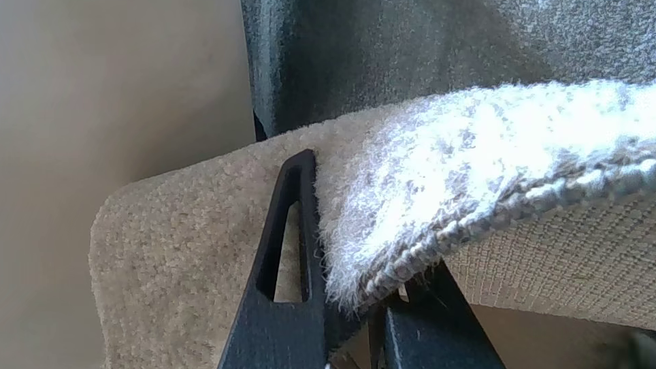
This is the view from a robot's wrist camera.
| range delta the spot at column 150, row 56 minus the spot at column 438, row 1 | -6.9 cm |
